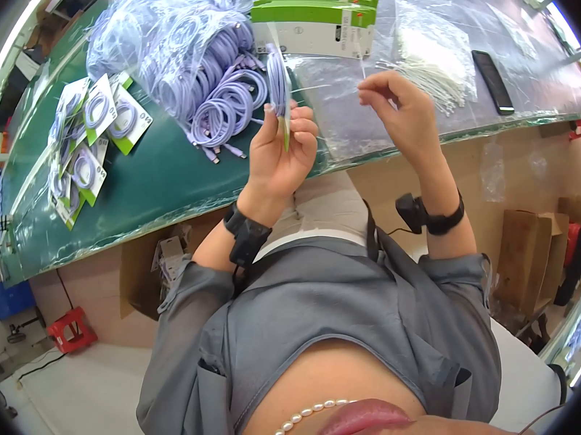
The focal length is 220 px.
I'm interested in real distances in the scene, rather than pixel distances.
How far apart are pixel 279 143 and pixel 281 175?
0.136ft

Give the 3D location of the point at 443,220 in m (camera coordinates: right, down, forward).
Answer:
(0.208, 0.005, 0.251)

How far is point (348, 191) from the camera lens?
50.4cm

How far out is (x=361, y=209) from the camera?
501 millimetres

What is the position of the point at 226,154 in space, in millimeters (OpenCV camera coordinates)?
(-110, -109, 362)

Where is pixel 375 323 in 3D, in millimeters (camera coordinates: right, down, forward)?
(87, 108, 197)

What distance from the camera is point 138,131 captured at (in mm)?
364

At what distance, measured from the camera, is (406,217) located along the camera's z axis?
1.009 feet

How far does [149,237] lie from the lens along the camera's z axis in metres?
0.867

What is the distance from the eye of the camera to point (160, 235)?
92.6 centimetres

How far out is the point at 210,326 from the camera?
22.2 cm

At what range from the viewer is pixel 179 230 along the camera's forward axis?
0.986 meters

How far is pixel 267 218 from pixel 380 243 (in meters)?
0.305

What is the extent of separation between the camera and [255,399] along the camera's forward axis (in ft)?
0.454

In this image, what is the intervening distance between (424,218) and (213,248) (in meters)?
0.313

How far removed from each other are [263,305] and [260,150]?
184 mm
